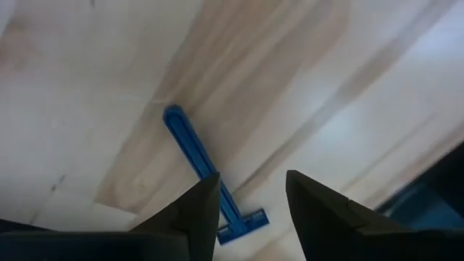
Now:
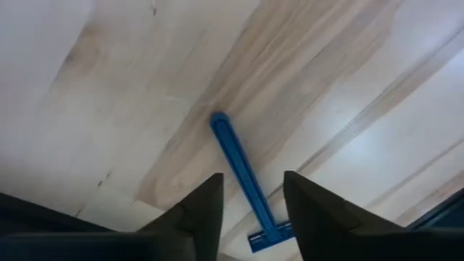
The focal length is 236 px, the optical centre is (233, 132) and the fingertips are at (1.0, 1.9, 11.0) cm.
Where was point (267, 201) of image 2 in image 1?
[232, 197]
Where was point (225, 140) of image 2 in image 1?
[180, 136]
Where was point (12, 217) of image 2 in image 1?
out of view
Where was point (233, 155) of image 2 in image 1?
[190, 151]
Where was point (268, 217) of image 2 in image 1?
[233, 211]
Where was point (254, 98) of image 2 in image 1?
[213, 92]
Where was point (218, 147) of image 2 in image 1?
[175, 144]
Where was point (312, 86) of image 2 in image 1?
[273, 79]
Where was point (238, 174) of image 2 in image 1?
[199, 171]
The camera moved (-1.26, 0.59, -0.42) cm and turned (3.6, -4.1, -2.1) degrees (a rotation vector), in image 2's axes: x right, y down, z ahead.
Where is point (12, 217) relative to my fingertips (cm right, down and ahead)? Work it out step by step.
Match in image 1: out of view, so can't triangulate
Estimated depth ≈ 12.4 cm
Right of the camera ≈ -11.8 cm
Down from the camera ≈ 4.5 cm
From the fingertips = (right, down, depth) - fingertips = (-11.8, 4.5, 12.4) - (1.0, 1.9, 11.0) = (-12.8, 2.6, 1.4) cm
Between the fingers? no
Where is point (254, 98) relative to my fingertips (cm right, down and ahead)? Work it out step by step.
Match in image 1: (213, 92)
Lens distortion: small
With the camera's turn undone = (213, 92) rotated by (-3.6, 4.1, 2.1) degrees = (231, 107)
Disparity in x = 231 - 254 = -23 px
Pixels from centre = 231 - 233 = -2 px
Depth = (focal length * move right - pixels from centre * move ahead) / disparity = (236 * (-1.26) - (-2) * (-0.42)) / (-23) = (-297.36 - 0.84) / (-23) = -298.2 / (-23) = 13.0 cm
Right of the camera = (x - centre x) * depth / focal length = (254 - 233) * 13.0 / 236 = 1.2 cm
Down from the camera = (y - centre y) * depth / focal length = (98 - 132) * 13.0 / 236 = -1.9 cm
From the fingertips = (right, down, depth) - fingertips = (1.2, -1.9, 13.0) - (1.0, 1.9, 11.0) = (0.2, -3.8, 2.0) cm
Between the fingers? no
